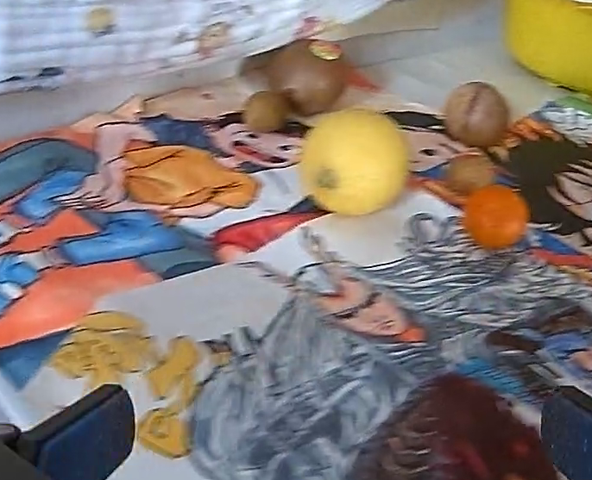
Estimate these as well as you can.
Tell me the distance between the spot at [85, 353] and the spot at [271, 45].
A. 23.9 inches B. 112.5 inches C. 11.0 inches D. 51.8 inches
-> C
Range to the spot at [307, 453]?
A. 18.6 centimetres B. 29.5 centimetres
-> A
